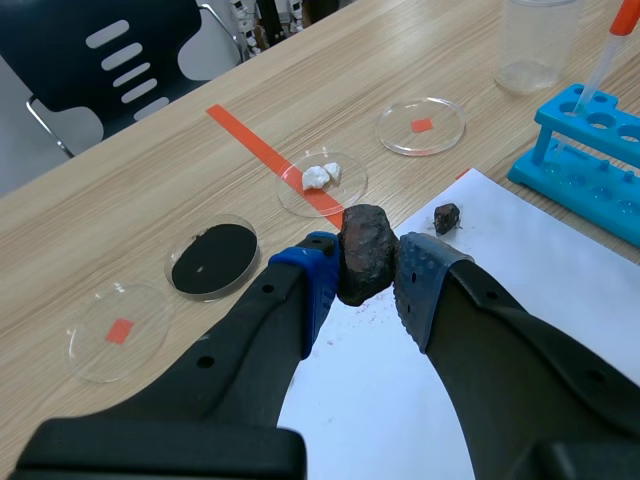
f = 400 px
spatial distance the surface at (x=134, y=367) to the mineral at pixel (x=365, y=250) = 24.4 centimeters
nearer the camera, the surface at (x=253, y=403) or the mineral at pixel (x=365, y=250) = The surface at (x=253, y=403)
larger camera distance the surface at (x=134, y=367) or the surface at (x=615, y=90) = The surface at (x=615, y=90)
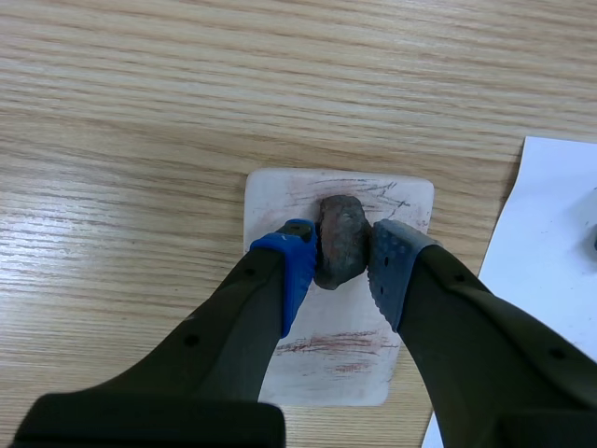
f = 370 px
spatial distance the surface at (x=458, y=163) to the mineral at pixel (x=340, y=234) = 4.6 centimeters
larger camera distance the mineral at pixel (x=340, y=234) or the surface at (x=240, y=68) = The mineral at pixel (x=340, y=234)
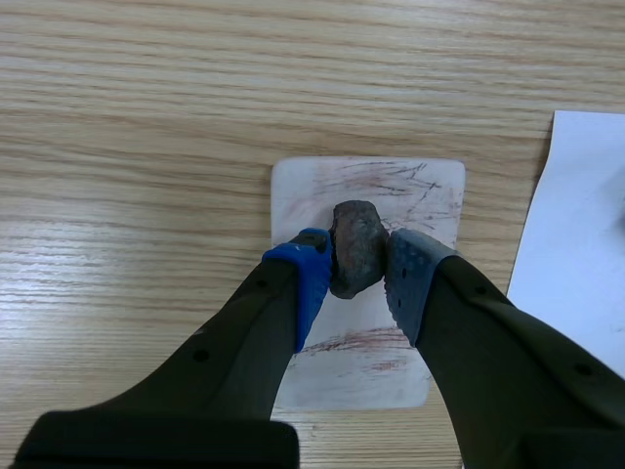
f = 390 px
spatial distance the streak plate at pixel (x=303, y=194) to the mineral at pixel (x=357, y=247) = 2.8 centimeters
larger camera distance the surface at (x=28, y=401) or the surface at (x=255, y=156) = The surface at (x=28, y=401)
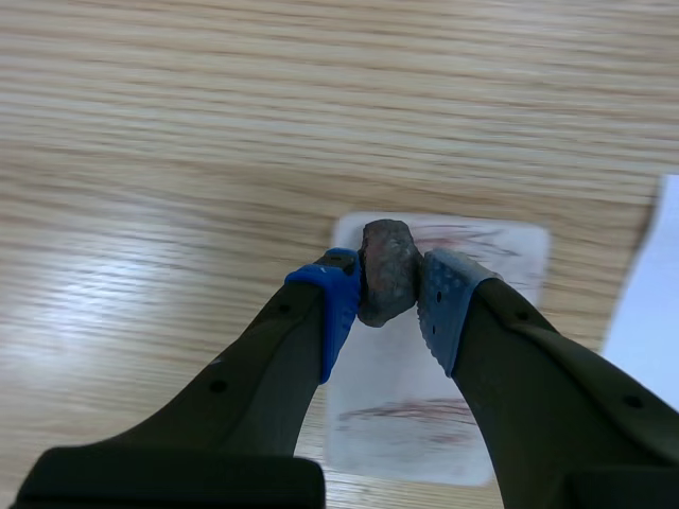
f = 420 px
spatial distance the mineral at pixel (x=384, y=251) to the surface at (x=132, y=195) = 8.1 centimeters
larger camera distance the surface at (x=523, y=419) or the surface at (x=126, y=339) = The surface at (x=126, y=339)
